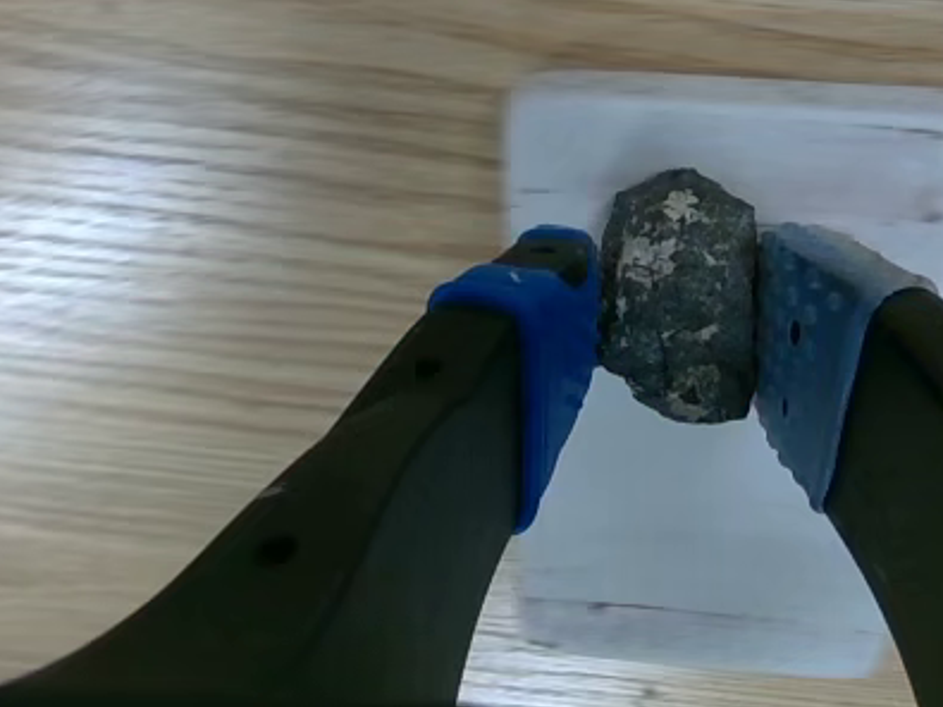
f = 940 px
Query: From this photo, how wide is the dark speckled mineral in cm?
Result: 2.0cm
